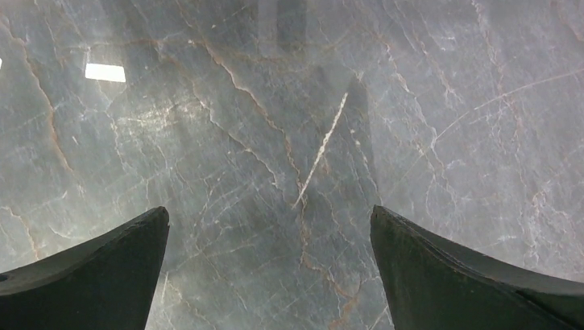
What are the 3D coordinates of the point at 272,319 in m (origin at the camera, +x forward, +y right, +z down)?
(0.185, -0.011, 0.084)

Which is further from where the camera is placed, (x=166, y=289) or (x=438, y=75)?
(x=438, y=75)

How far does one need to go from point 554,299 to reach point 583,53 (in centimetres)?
23.3

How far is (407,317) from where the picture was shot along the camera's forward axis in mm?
111

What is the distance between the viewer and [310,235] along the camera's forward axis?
19.0 cm

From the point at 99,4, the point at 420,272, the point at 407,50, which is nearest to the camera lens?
the point at 420,272

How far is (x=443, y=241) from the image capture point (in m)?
0.103

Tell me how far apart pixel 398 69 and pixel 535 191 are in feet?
0.365

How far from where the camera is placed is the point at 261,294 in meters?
0.184

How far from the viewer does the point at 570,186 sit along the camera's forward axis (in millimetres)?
220

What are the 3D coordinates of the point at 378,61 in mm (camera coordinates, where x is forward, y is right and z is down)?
(198, 48, -57)

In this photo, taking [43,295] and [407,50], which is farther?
[407,50]

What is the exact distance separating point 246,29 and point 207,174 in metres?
0.080

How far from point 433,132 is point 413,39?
0.054 metres

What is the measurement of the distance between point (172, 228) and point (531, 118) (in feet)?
0.710

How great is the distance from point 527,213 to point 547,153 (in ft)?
0.126

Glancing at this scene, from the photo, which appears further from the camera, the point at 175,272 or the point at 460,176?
the point at 460,176

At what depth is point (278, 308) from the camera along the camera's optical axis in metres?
0.186

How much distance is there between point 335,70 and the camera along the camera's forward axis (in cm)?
19.4

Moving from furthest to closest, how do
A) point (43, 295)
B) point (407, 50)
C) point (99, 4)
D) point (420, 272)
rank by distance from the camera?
point (407, 50)
point (99, 4)
point (420, 272)
point (43, 295)

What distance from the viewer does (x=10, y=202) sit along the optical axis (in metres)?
0.162

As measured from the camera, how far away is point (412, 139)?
0.201 m

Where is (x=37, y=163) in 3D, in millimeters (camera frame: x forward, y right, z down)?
(165, -127, -1)
